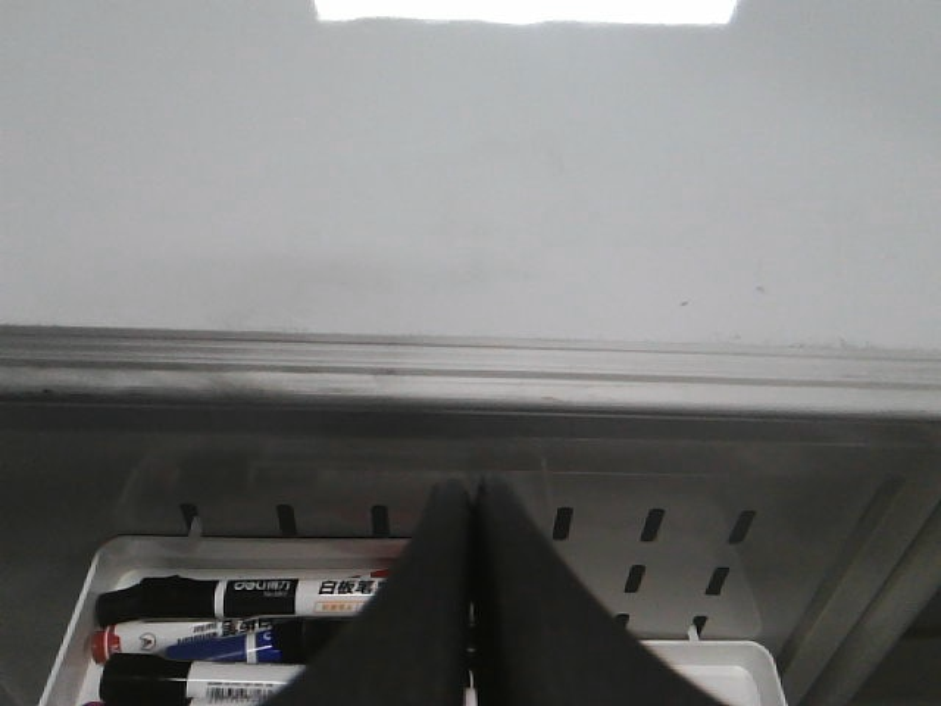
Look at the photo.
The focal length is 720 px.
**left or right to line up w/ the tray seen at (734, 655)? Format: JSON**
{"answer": "right"}

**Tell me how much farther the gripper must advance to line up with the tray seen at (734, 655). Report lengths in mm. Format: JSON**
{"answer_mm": 186}

